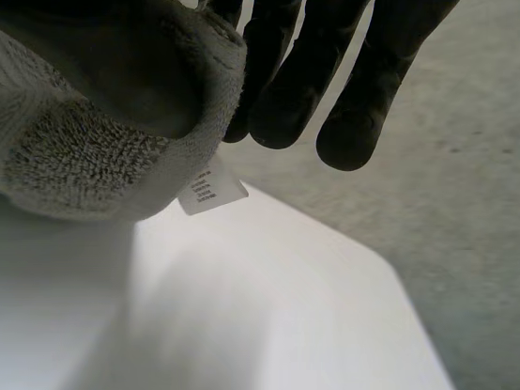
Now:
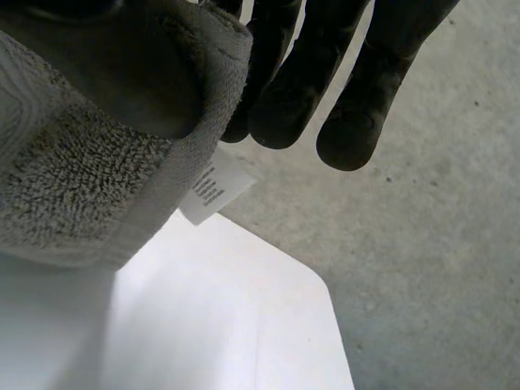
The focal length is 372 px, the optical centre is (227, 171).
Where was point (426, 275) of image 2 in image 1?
[502, 253]
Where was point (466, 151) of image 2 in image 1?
out of view
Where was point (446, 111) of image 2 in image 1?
[518, 70]
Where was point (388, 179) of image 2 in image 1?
[454, 151]
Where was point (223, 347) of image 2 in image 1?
[303, 326]
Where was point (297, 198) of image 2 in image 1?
[354, 177]
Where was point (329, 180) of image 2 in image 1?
[389, 155]
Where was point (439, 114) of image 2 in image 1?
[510, 74]
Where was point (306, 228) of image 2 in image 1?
[365, 208]
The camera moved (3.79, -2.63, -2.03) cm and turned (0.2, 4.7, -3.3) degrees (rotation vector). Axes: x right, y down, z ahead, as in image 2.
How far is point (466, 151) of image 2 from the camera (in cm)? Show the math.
In image 1: out of view, so can't triangulate
Estimated depth ≈ 60.7 cm
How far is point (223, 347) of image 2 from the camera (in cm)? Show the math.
In image 1: (303, 326)
Lens distortion: small
Corrected for the turn = (303, 326) rotated by (-0.2, -4.7, 3.3) degrees = (263, 329)
Parallax in x = 263 − 223 = 40 px
Pixels from centre = 263 − 227 = 36 px
Depth = (focal length × move right − pixels from centre × move ahead) / parallax = (372 × 3.79 − 36 × (-2.03)) / 40 = (1409.88 − (-73.08)) / 40 = 1482.96 / 40 = 37.1 cm
